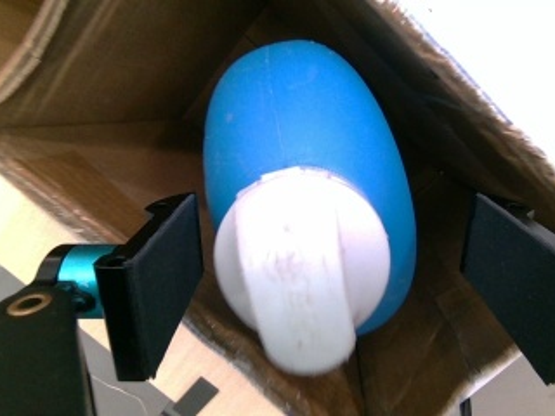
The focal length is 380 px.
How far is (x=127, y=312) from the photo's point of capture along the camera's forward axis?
70mm

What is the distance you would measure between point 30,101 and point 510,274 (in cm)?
13.4

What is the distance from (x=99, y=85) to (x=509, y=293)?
145 millimetres

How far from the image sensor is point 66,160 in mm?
123

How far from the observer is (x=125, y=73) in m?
0.149

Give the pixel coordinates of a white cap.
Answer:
[300,267]

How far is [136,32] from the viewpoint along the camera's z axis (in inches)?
5.26

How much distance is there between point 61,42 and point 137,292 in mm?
77

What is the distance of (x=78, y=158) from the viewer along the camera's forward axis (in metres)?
0.129

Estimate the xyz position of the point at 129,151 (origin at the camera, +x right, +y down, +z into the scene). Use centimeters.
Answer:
(-6.2, -2.4, 16.1)

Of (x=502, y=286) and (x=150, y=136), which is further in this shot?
(x=150, y=136)

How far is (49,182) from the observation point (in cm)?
10.9

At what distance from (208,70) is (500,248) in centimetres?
20.0

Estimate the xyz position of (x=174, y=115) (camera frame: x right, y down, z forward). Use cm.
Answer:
(-6.4, -5.8, 23.9)

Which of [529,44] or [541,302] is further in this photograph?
[529,44]

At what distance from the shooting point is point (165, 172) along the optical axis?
17.2 centimetres

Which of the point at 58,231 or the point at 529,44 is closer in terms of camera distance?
the point at 529,44

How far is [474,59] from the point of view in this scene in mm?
229
